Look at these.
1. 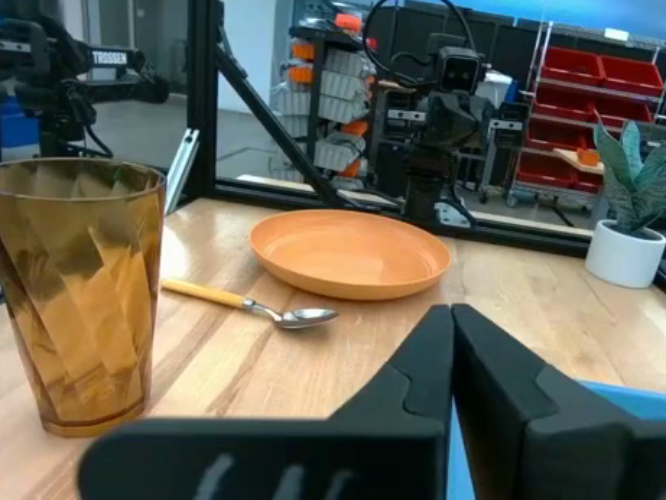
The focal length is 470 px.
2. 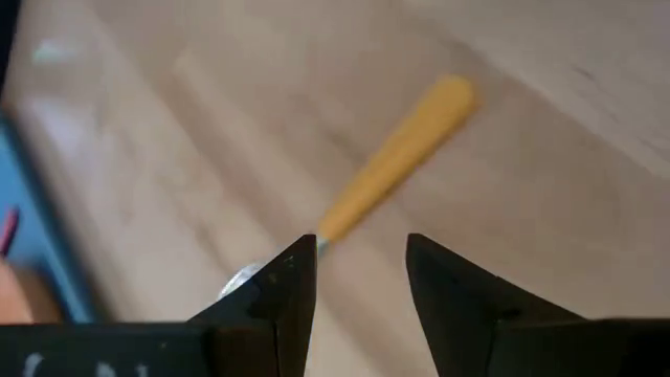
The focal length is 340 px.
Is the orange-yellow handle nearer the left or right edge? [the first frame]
left
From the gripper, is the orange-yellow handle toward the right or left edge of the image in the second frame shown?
right
